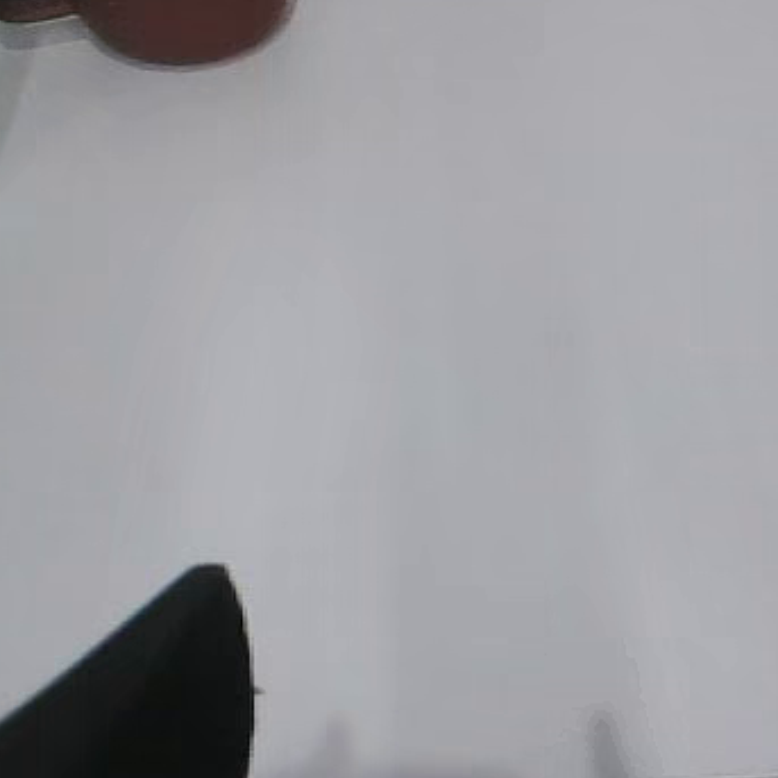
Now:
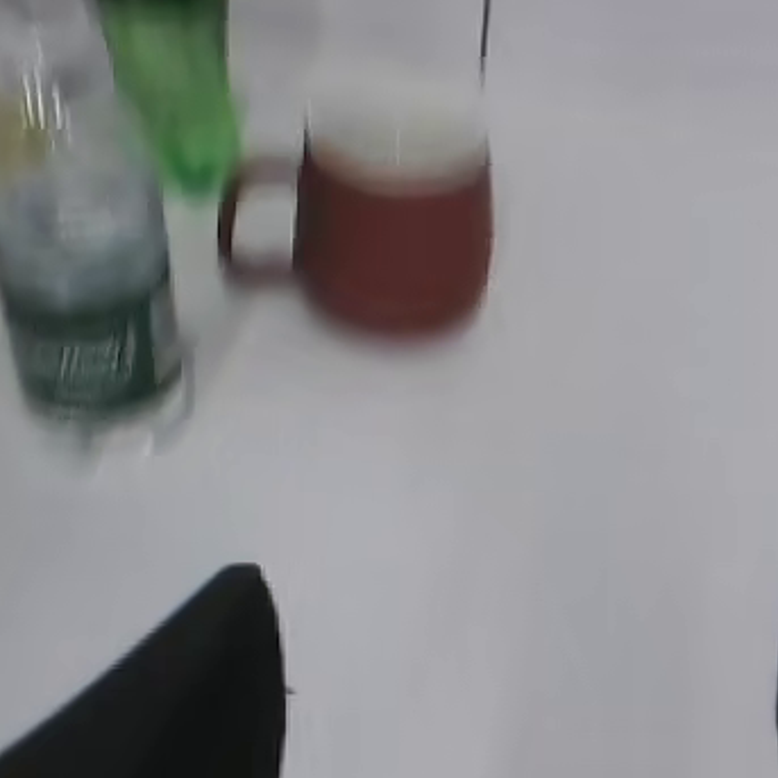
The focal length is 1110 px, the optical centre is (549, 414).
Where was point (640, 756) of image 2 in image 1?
[541, 404]
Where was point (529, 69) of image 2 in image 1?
out of view
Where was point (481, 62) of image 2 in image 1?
out of view
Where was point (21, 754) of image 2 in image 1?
on the gripper
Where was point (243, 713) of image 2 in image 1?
on the gripper
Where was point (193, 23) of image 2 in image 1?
out of view
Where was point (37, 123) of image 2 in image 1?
out of view
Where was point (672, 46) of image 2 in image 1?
out of view
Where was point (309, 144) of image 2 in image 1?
out of view
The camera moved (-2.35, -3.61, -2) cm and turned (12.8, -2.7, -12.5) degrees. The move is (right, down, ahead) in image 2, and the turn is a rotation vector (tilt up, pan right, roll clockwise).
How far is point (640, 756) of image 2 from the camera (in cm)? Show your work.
Match in image 1: (541, 404)
Lens distortion: small
Corrected for the turn = (541, 404) rotated by (-12.8, 2.7, 12.5) degrees = (568, 658)
Parallax in y = 658 − 756 = -98 px
Pixels from centre = 658 − 414 = 244 px
Depth = (focal length × move down − pixels from centre × move ahead) ÷ parallax = (1110 × (-3.61) − 244 × (-2)) ÷ (-98) = (-4007.1 − (-488)) ÷ (-98) = -3519.1 ÷ (-98) = 35.9 cm
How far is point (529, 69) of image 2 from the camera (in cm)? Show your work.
Match in image 1: out of view, so can't triangulate
Depth by eye ≈ 67.2 cm
